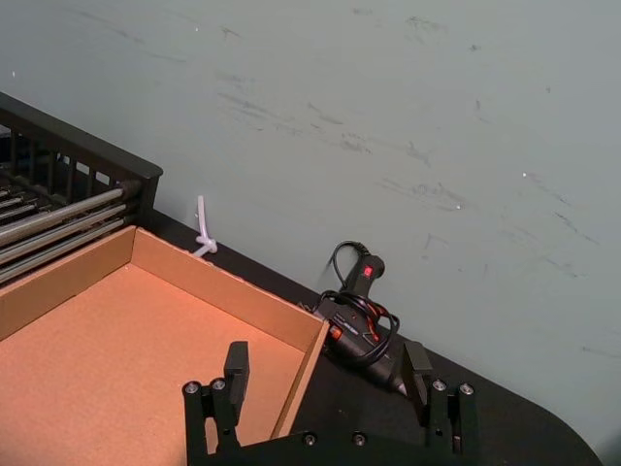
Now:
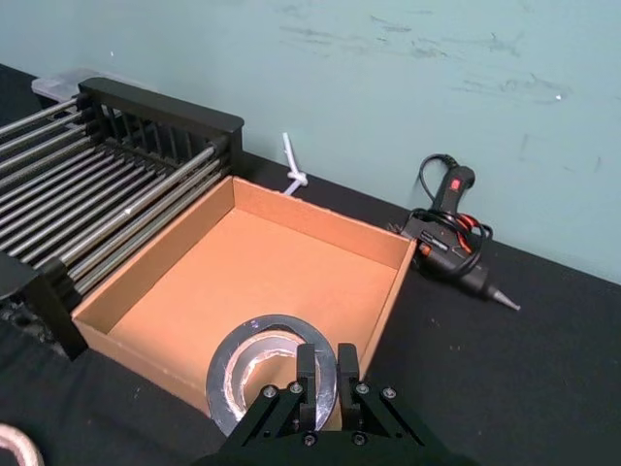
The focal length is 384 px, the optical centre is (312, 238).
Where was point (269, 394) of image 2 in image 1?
on the gripper
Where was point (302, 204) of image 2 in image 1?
[212, 268]
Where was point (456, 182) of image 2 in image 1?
[368, 269]
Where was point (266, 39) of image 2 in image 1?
[201, 101]
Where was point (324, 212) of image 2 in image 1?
[235, 280]
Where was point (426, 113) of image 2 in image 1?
[346, 200]
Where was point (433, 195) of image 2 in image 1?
[343, 280]
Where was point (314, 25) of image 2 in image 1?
[253, 100]
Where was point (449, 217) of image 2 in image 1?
[361, 302]
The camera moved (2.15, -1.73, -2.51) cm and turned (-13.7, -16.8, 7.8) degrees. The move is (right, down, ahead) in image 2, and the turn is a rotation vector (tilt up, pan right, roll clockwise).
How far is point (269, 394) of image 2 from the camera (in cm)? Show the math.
In image 1: it moves with the camera, so can't triangulate
Depth by eye ≈ 14.5 cm
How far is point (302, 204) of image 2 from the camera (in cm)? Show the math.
In image 1: (212, 268)
Lens distortion: small
With the camera's turn undone = (212, 268) rotated by (13.7, 16.8, -7.8) degrees = (325, 181)
Shift in x = 325 − 302 = 23 px
Pixels from centre = 325 − 312 = 13 px
Depth = (focal length × move right − pixels from centre × move ahead) ÷ shift = (384 × 2.15 − 13 × (-2.51)) ÷ 23 = (825.6 − (-32.63)) ÷ 23 = 858.23 ÷ 23 = 37.3 cm
